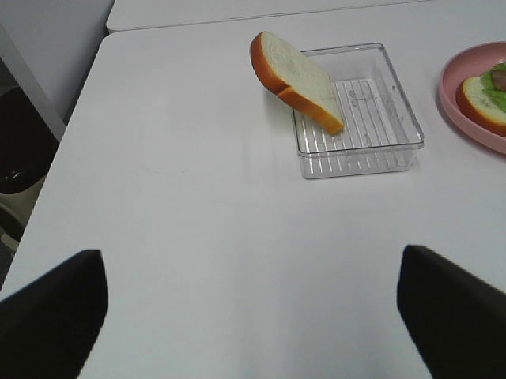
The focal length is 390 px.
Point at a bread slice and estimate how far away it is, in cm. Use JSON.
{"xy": [287, 73], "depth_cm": 44.1}
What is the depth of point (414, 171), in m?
0.442
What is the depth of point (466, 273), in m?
0.099
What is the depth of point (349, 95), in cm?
53.5
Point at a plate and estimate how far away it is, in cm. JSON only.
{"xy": [477, 59], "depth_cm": 53.4}
